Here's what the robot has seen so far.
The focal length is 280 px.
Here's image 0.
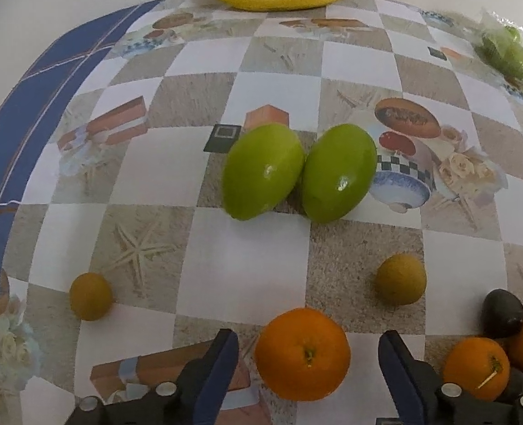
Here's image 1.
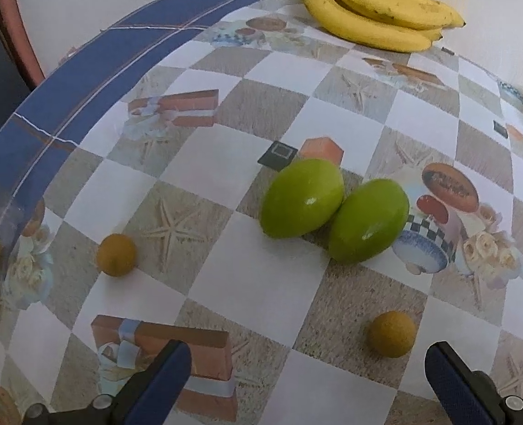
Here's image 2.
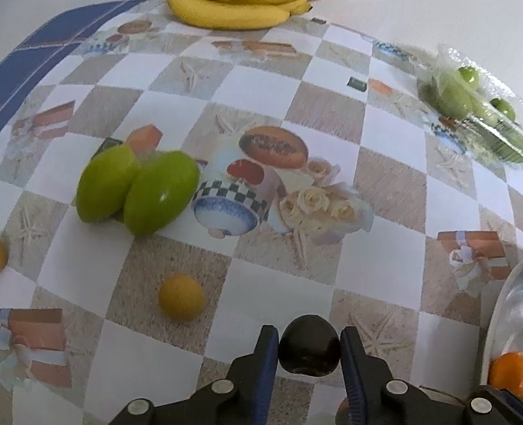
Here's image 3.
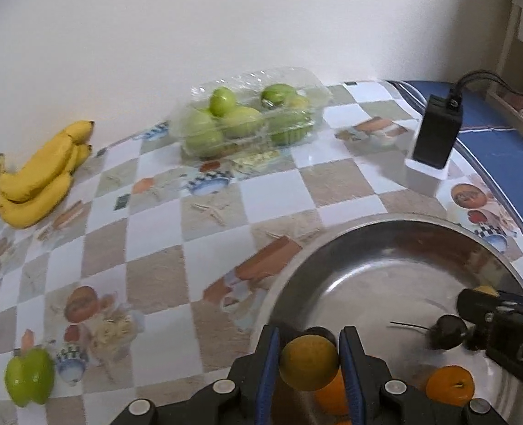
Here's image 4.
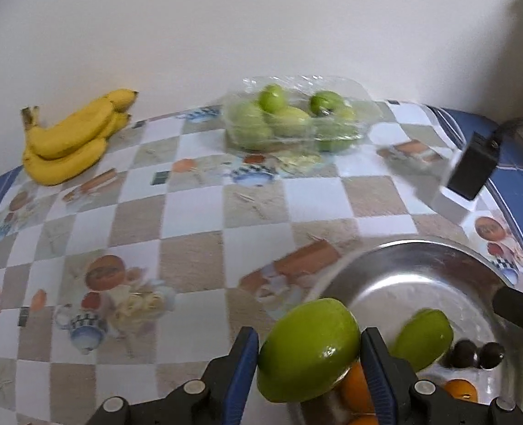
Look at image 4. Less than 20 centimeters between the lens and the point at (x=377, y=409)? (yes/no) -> Yes.
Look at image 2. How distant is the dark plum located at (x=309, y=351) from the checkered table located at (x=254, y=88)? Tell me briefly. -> Looks like 22.4 centimeters.
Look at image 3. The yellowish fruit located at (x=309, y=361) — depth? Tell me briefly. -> Estimated at 9.9 centimeters.
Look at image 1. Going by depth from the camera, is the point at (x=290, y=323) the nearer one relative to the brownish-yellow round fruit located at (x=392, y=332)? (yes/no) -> No.
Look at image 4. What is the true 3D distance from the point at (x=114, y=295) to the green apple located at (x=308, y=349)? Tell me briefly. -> ~21.8 centimeters
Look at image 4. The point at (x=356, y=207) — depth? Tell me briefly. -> About 29.0 centimeters.
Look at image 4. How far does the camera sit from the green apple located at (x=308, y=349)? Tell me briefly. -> Maybe 9.9 centimeters.
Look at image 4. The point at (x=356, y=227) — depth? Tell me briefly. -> Roughly 27.3 centimeters from the viewpoint.
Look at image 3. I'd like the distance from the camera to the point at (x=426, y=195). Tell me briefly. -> 26.8 centimeters from the camera.
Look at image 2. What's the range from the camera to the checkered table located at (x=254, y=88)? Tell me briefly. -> 24.5 centimeters, roughly.
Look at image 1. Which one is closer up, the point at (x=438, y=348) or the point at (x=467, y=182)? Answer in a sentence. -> The point at (x=438, y=348) is closer.
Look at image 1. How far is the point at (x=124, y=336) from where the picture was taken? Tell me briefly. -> Maybe 14.6 centimeters.
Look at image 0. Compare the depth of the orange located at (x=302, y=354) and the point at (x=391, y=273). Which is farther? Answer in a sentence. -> The point at (x=391, y=273) is the more distant one.
